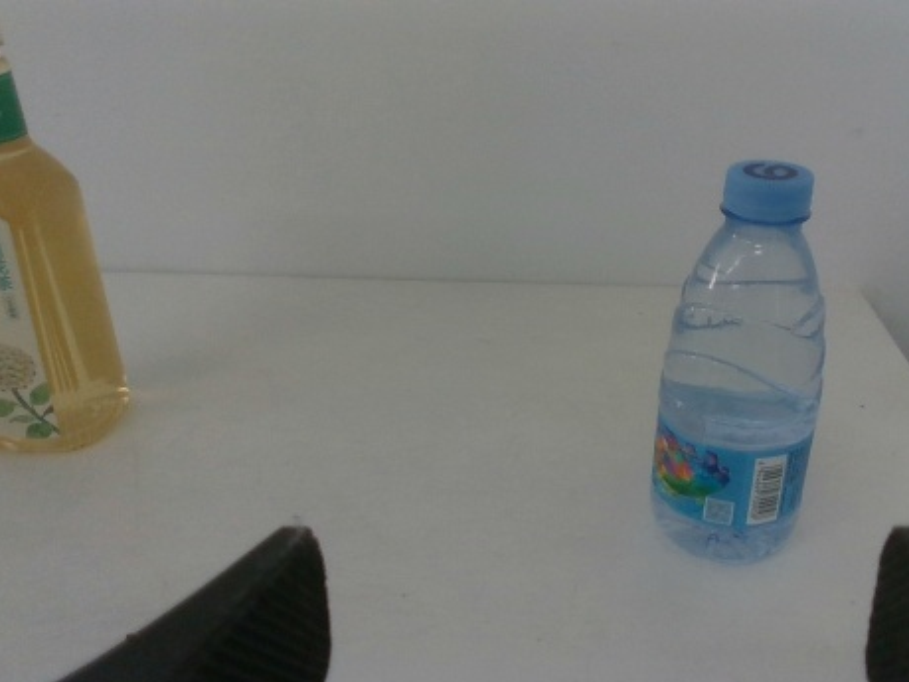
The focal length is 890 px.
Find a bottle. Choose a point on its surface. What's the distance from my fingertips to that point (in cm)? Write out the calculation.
Where the fingertips would meet: pixel (595, 601), depth: about 11.9 cm
Bottle: pixel (743, 358), depth: about 33.6 cm
Forward = object depth - fingertip depth = 33.6 - 11.9 = 21.7 cm
Right of the fingertips: about 6.9 cm
Down from the fingertips: about -3.3 cm
Distance = sqrt(forward^2 + right^2 + down^2) = sqrt(21.7^2 + 6.9^2 + (-3.3)^2) = 23.0 cm
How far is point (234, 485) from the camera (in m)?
0.420
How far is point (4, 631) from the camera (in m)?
0.334
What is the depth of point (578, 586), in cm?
36.4
